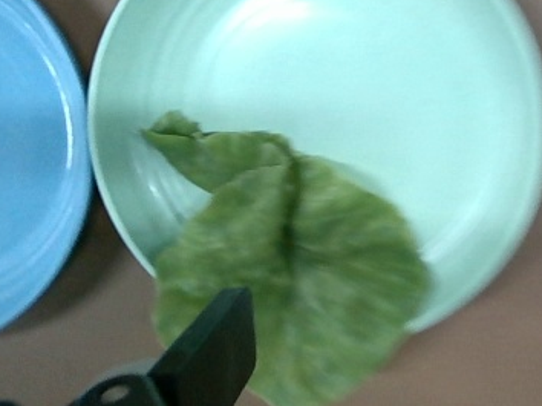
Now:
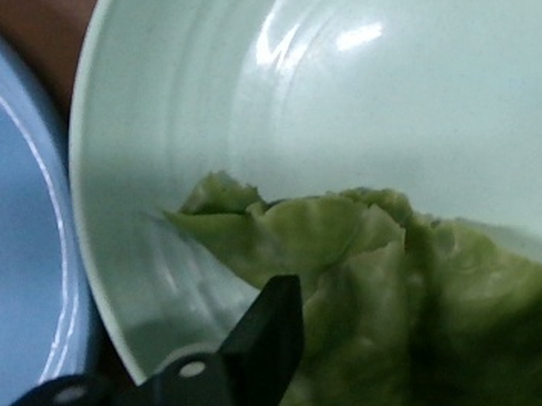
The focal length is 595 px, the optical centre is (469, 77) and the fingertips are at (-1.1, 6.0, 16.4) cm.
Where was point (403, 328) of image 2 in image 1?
[279, 212]
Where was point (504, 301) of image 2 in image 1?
[336, 202]
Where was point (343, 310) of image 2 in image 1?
[243, 195]
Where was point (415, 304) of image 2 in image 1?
[287, 200]
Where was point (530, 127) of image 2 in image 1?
[365, 108]
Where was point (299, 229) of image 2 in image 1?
[223, 149]
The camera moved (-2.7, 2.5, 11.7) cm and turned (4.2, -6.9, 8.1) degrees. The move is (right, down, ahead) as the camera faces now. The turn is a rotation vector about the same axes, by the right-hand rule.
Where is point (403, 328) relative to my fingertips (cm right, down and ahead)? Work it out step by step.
Same point in image 1: (279, 212)
Lens distortion: small
With the camera's turn undone = (279, 212) rotated by (-4.2, 6.9, -8.1) degrees = (376, 274)
Parallax in y = 274 − 328 = -54 px
Pixels from centre = 274 − 77 = 197 px
Depth = (focal length × move down − pixels from centre × move ahead) ÷ parallax = (595 × 2.5 − 197 × 11.7) ÷ (-54) = (1487.5 − 2304.9) ÷ (-54) = -817.4 ÷ (-54) = 15.1 cm
Right of the camera = (x − centre x) × depth ÷ focal length = (403 − 469) × 15.1 ÷ 595 = -1.7 cm
Down from the camera = (y − centre y) × depth ÷ focal length = (328 − 77) × 15.1 ÷ 595 = 6.4 cm
Offset = (right, down, depth) − fingertips = (-1.7, 6.4, 15.1) − (-1.1, 6.0, 16.4) = (-0.6, 0.4, -1.3) cm
Between the fingers? yes
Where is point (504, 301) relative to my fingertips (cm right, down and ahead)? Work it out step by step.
Same point in image 1: (336, 202)
Lens distortion: small
With the camera's turn undone = (336, 202) rotated by (-4.2, 6.9, -8.1) degrees = (429, 258)
Parallax in x = 429 − 504 = -75 px
Pixels from centre = 429 − 469 = -40 px
Depth = (focal length × move right − pixels from centre × move ahead) ÷ parallax = (595 × (-2.7) − (-40) × 11.7) ÷ (-75) = (-1606.5 − (-468)) ÷ (-75) = -1138.5 ÷ (-75) = 15.2 cm
Right of the camera = (x − centre x) × depth ÷ focal length = (504 − 469) × 15.2 ÷ 595 = 0.9 cm
Down from the camera = (y − centre y) × depth ÷ focal length = (301 − 77) × 15.2 ÷ 595 = 5.7 cm
Offset = (right, down, depth) − fingertips = (0.9, 5.7, 15.2) − (-1.1, 6.0, 16.4) = (2.0, -0.3, -1.2) cm
Between the fingers? yes
